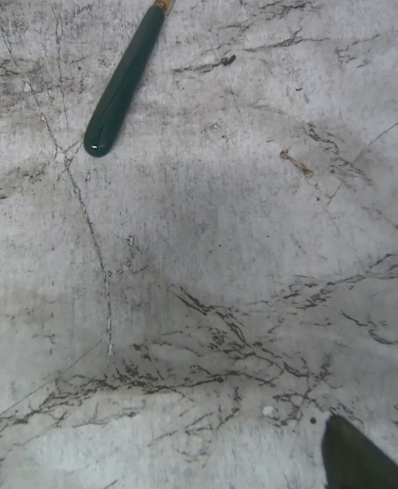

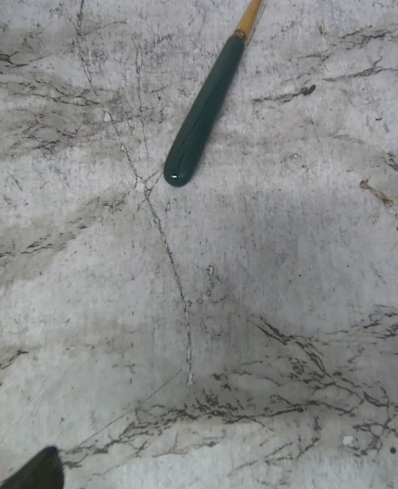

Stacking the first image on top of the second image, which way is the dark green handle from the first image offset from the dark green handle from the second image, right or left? left
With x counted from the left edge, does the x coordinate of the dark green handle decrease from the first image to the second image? no
